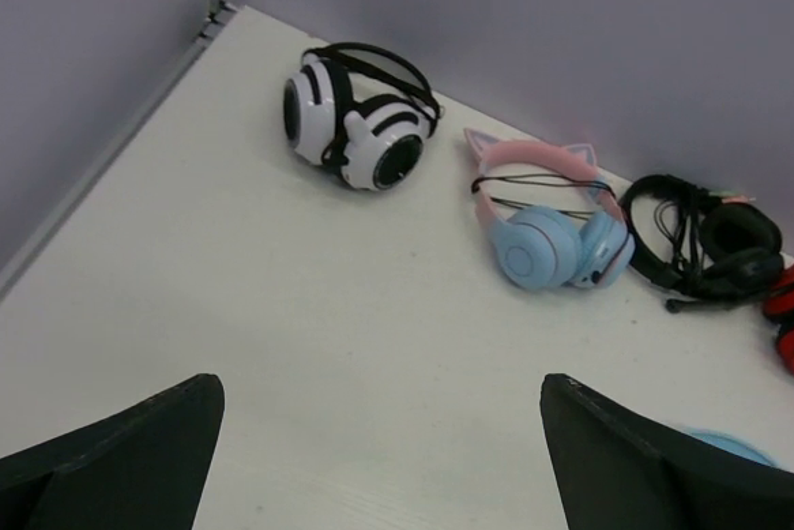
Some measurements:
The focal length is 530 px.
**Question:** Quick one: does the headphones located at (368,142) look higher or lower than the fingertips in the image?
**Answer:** Higher

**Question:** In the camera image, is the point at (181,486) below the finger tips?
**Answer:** Yes

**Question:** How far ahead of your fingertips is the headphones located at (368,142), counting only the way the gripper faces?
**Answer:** About 363mm

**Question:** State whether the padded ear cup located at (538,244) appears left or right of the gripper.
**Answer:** Right

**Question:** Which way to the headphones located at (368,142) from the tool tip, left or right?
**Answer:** Left

